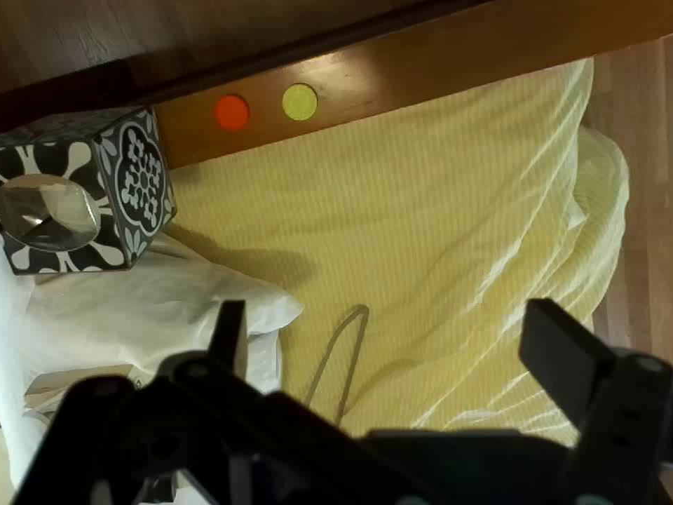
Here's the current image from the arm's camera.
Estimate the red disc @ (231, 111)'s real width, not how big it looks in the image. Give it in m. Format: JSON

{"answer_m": 0.037}

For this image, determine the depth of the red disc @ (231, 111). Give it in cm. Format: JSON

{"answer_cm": 52.0}

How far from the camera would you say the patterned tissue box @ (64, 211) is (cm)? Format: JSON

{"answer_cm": 46.7}

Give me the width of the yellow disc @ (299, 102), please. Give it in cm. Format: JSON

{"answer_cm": 3.6}

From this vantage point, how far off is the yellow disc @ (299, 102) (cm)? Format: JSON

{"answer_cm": 50.6}

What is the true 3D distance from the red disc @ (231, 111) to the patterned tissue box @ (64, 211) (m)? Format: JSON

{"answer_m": 0.188}

